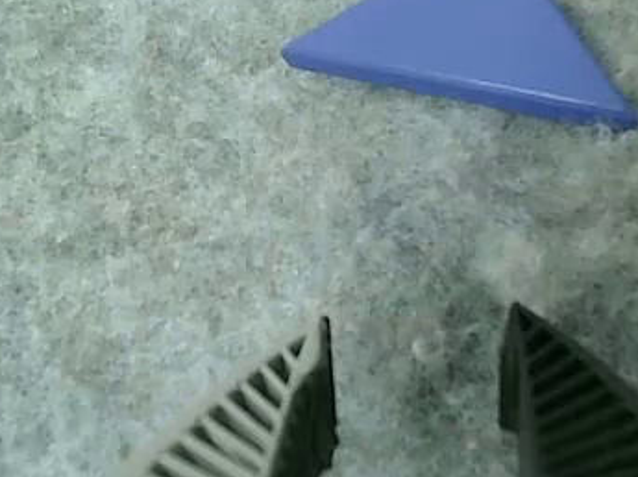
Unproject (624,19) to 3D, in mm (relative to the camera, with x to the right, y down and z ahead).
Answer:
(60, -43, 160)

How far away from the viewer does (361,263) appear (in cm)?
16.3

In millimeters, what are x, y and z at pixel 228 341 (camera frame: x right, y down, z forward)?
(-17, 20, 167)

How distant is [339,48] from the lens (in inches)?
6.48

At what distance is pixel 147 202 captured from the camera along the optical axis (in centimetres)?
17.5

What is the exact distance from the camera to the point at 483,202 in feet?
0.521

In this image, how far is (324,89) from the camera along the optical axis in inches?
6.70

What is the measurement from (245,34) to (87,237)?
53 mm

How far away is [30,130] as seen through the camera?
185 mm

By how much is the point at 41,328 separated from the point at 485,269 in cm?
9.0

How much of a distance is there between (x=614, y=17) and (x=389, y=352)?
7.9 centimetres

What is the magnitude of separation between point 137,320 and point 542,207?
8.3 cm

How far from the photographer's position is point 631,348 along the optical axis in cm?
14.7

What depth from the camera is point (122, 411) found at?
170 mm
